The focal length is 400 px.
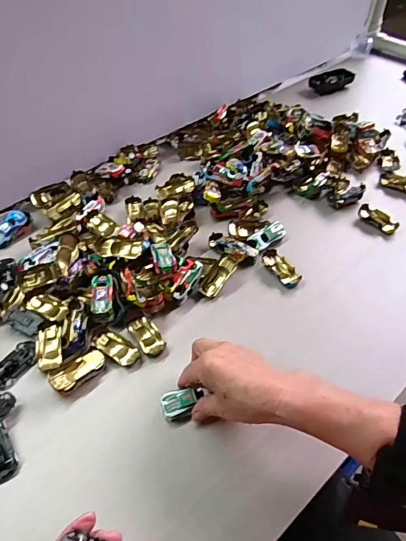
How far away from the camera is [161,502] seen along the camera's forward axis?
0.373m

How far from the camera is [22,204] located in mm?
652

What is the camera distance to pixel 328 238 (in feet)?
2.061

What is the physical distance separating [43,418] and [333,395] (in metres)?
0.300

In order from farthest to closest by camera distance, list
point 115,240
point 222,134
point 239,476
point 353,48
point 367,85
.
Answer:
point 353,48 > point 367,85 > point 222,134 > point 115,240 > point 239,476

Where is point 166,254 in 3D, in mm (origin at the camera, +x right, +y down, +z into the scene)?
(-48, -20, 519)

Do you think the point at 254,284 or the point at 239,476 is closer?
the point at 239,476

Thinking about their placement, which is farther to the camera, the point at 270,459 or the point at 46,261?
the point at 46,261

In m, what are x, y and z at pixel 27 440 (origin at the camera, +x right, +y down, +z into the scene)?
(-0.182, 0.177, 0.400)

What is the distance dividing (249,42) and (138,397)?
1113mm

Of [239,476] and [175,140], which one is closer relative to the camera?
[239,476]

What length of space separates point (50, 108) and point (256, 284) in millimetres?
1001

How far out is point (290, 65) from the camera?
3.790 ft

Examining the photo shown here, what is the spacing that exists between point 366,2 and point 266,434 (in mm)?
1052

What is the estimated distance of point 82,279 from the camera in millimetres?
532

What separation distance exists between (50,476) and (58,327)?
0.173m

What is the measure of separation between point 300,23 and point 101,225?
85.8 cm

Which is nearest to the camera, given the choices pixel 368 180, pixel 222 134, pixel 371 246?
pixel 371 246

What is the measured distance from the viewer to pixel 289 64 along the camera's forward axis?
3.778 feet

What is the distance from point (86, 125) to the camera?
4.219 feet

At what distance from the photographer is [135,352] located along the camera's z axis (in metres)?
0.461

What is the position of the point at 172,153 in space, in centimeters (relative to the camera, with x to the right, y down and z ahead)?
(-5.6, -21.4, 74.8)

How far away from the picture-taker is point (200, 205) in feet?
2.085
